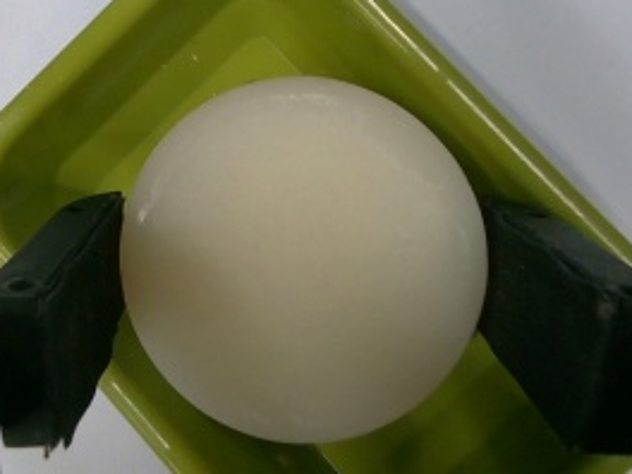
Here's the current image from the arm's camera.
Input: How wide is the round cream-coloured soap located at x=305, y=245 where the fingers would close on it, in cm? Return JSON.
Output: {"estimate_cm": 5.3}
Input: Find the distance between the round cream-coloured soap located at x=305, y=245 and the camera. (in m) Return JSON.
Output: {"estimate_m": 0.070}
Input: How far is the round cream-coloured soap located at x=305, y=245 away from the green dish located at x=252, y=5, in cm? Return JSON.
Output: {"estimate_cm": 7.0}
